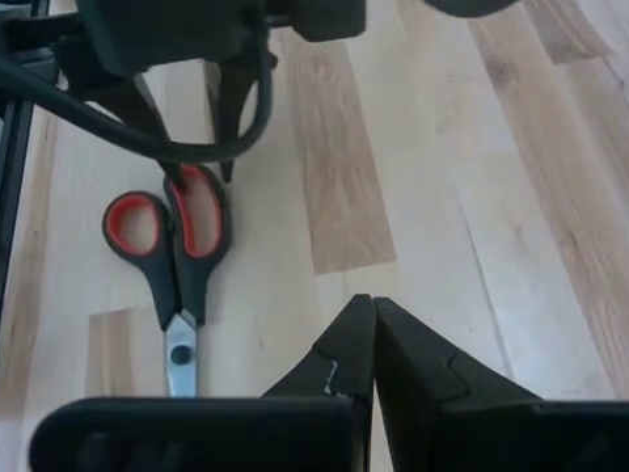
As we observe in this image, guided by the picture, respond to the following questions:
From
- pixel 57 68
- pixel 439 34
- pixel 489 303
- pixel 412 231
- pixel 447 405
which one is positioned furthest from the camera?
pixel 439 34

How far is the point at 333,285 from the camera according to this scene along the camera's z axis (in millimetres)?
234

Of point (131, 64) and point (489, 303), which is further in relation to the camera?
point (489, 303)

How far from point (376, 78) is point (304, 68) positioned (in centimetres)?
5.1

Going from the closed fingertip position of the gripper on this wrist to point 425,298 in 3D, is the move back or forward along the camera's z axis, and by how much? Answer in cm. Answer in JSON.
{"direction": "forward", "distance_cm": 11.6}

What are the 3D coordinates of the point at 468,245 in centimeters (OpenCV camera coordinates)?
(8.6, 0.5, 23.3)

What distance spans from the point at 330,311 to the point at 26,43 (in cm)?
18.0

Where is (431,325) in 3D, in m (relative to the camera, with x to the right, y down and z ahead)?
(0.061, 0.047, 0.218)

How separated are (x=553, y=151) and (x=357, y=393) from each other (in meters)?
0.247

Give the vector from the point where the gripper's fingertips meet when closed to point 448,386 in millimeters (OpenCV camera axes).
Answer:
(5, 3, -48)

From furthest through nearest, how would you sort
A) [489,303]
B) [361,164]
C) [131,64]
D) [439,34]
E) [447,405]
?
[439,34]
[361,164]
[489,303]
[131,64]
[447,405]

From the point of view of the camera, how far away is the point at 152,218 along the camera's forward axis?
0.858 ft

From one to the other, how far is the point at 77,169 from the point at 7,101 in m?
0.094

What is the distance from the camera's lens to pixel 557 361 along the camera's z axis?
8.03 inches

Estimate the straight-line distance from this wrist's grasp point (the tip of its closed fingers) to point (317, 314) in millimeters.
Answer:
123

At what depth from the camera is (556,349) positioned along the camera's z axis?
0.676 feet

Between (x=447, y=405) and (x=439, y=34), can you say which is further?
(x=439, y=34)

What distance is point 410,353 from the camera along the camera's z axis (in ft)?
0.237

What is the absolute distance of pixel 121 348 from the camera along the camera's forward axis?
0.768ft

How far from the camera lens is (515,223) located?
0.769 feet

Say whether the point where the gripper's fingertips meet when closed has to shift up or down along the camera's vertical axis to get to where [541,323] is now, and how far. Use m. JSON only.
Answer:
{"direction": "down", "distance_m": 0.026}

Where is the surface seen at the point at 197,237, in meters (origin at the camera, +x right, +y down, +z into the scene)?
(-0.068, 0.001, 0.250)

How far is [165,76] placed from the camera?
31.0 centimetres

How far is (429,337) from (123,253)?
0.705ft

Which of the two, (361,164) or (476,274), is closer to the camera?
(476,274)

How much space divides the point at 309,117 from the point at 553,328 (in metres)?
0.190

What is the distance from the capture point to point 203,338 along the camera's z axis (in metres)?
0.231
